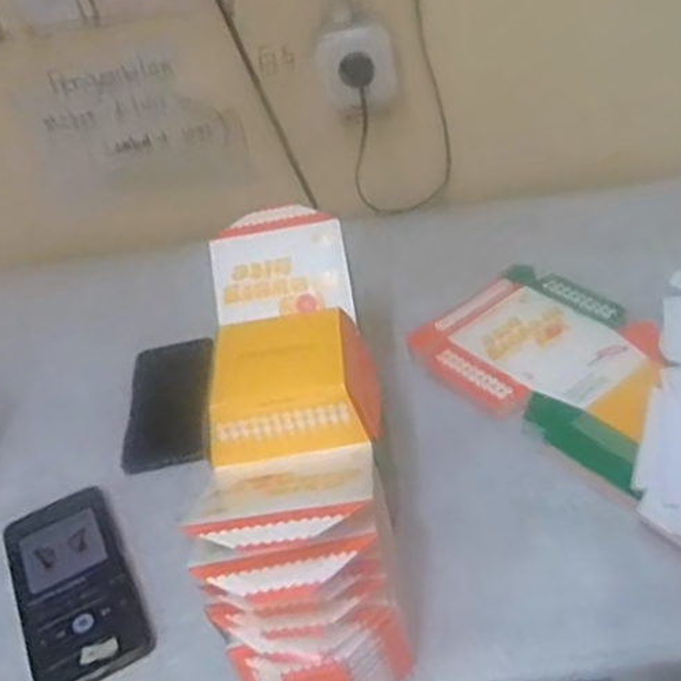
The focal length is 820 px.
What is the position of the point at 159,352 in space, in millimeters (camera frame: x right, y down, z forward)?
(-178, 12, 845)

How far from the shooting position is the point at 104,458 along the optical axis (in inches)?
29.38

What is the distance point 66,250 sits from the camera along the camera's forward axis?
103.6 centimetres

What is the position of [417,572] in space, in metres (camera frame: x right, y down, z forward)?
(0.056, 0.167, 0.584)

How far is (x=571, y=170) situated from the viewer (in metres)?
0.967

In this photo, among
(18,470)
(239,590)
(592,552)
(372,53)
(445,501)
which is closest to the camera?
(239,590)

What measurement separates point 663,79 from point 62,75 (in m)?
0.668

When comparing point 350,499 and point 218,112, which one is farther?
point 218,112

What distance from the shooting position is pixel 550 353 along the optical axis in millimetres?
716

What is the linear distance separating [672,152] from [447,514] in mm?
574

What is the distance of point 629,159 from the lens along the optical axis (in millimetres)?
957

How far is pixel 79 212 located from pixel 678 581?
78.6 centimetres

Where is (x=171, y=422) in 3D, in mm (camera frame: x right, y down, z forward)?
(-150, 75, 764)

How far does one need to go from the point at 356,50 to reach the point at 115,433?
1.477ft

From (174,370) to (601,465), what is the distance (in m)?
0.421

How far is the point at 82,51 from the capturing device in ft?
3.022

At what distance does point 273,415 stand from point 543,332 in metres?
0.306

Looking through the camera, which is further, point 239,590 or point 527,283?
point 527,283

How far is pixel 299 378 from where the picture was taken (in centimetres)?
56.0

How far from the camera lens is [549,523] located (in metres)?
0.588

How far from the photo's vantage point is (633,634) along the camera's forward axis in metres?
0.527

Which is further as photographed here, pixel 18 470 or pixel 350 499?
pixel 18 470

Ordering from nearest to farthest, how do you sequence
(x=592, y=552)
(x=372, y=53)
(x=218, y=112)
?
(x=592, y=552) → (x=372, y=53) → (x=218, y=112)
